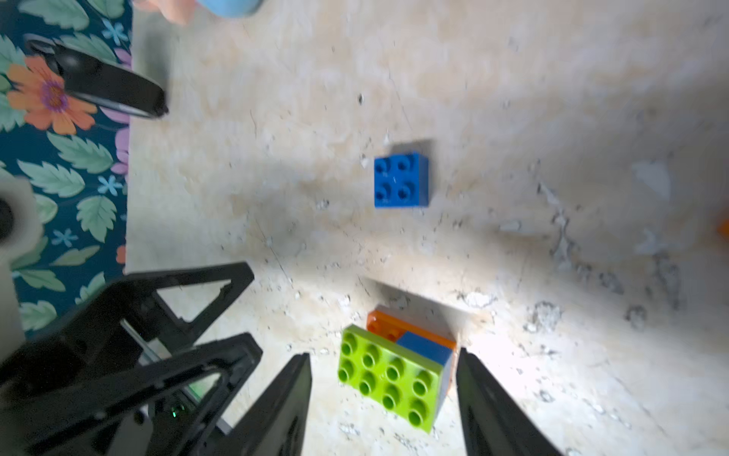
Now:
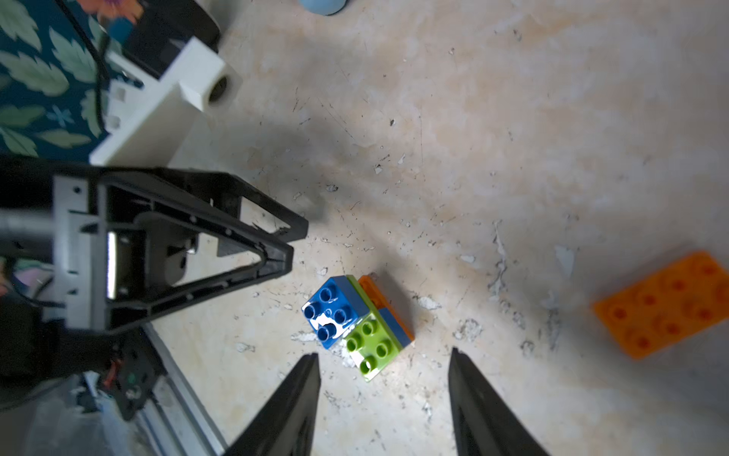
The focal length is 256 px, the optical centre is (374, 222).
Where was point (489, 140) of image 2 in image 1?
[486, 63]
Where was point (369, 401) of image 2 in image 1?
[448, 433]
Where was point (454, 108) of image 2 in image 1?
[427, 44]
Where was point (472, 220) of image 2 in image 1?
[499, 175]
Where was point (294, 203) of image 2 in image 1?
[291, 236]
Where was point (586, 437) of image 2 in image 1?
out of view
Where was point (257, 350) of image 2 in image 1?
[311, 405]
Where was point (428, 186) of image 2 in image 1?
[429, 156]
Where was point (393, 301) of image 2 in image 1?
[435, 310]
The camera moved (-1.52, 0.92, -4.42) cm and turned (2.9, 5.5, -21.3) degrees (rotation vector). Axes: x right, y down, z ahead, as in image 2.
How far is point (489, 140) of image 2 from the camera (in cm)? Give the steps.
In image 1: (486, 63)
Lens distortion: small, but non-square pixels can throw off triangulation
Depth by eye ~ 20.3 cm
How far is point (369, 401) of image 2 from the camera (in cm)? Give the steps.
In image 1: (448, 433)
Lens distortion: small, but non-square pixels can throw off triangulation
Depth by eye ~ 20.8 cm
